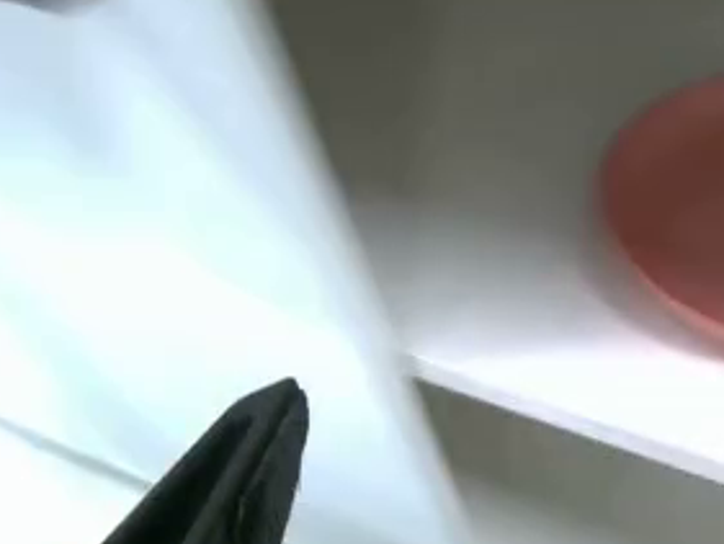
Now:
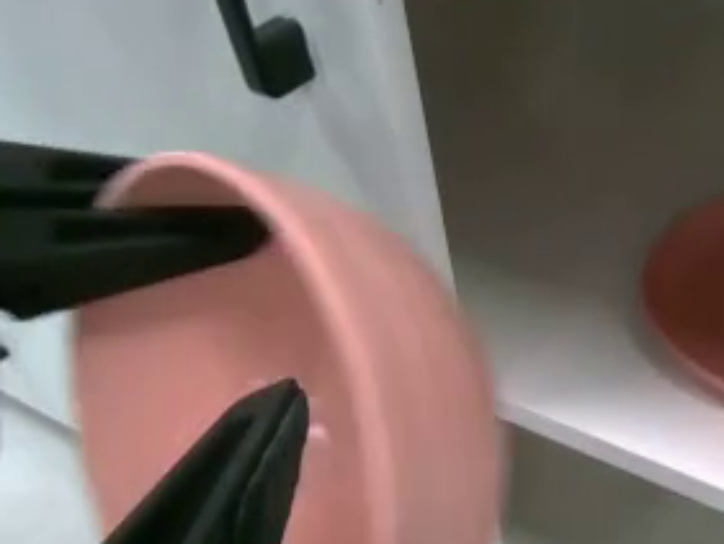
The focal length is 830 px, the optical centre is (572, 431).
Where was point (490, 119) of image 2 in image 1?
[415, 20]
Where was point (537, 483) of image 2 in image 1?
[514, 432]
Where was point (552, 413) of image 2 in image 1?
[493, 375]
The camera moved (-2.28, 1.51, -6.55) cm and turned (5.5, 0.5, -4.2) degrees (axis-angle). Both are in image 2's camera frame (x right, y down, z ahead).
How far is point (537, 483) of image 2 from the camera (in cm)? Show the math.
Match in image 1: (514, 432)
Lens distortion: small
With the camera's turn undone = (514, 432) rotated by (-5.5, -0.5, 4.2) degrees = (504, 507)
Shift in x = 504 - 537 = -33 px
Pixels from centre = 504 - 572 = -68 px
Depth = (focal length * move right - pixels from centre * move ahead) / shift = (830 * (-2.28) - (-68) * (-6.55)) / (-33) = (-1892.4 - 445.4) / (-33) = -2337.8 / (-33) = 70.8 cm
